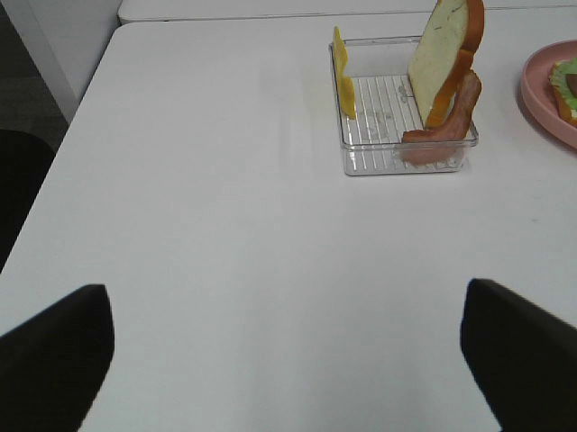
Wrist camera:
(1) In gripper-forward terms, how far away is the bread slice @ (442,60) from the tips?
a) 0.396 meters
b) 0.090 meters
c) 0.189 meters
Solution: a
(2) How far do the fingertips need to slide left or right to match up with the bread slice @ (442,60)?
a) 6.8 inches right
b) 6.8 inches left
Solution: a
